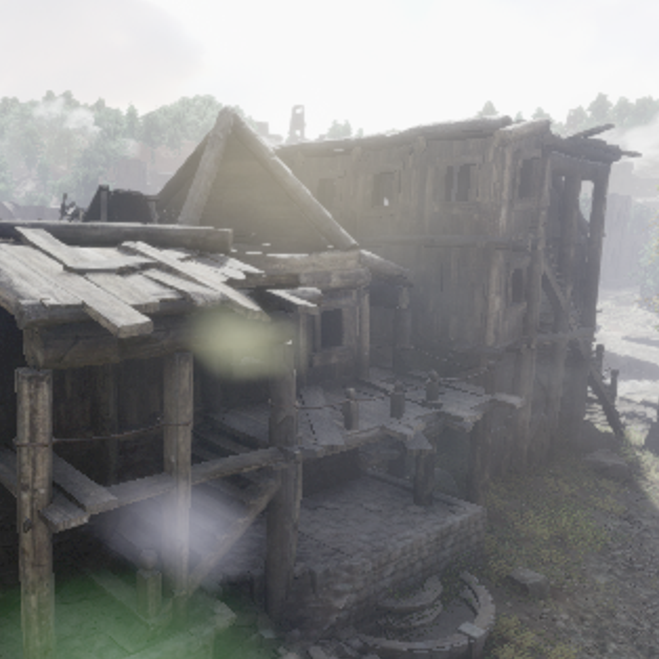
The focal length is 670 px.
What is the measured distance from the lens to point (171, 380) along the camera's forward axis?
9.45 meters

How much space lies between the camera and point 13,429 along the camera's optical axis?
9755 mm

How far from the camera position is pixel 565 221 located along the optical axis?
73.4 ft

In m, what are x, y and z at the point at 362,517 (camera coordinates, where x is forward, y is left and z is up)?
(14.68, -0.67, -4.17)

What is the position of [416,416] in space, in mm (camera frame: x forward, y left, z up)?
(14361, -1731, -1876)

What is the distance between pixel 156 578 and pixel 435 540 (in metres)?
6.54

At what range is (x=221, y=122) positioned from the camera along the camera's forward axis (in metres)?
17.4

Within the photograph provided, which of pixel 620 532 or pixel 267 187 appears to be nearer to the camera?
pixel 267 187

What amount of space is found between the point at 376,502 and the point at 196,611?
612 cm

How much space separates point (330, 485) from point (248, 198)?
7.63 meters

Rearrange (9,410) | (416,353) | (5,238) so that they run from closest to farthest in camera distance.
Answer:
1. (9,410)
2. (5,238)
3. (416,353)

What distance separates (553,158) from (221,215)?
916 centimetres

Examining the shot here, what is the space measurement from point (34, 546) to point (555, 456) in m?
19.4

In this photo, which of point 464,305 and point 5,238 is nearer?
point 5,238

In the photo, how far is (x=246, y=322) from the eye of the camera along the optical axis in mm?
10384

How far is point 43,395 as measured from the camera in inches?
306

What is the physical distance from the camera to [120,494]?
29.0 ft

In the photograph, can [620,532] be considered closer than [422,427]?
No

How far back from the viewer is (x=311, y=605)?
12.0 metres

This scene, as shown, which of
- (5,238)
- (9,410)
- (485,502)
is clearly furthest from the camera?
(485,502)

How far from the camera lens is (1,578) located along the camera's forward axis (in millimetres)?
9757

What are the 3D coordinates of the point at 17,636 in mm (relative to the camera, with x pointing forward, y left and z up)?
(9265, 4809, -4754)

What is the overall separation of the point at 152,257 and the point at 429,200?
11.4 metres
